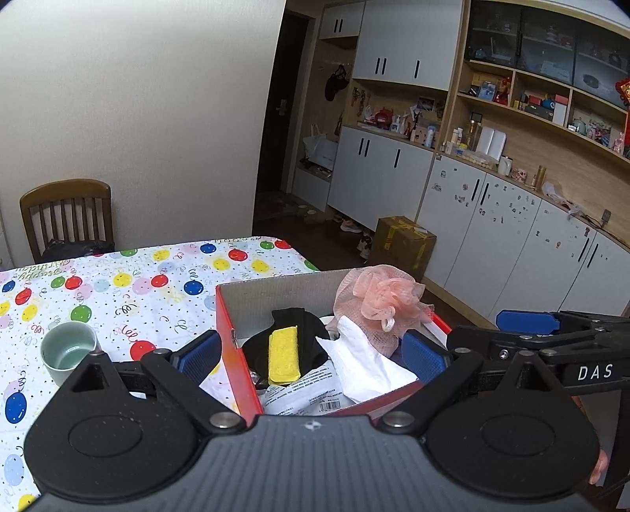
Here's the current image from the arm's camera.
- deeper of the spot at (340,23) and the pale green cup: the spot at (340,23)
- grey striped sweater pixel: no grey striped sweater in view
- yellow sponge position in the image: (282,353)
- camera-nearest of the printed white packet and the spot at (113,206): the printed white packet
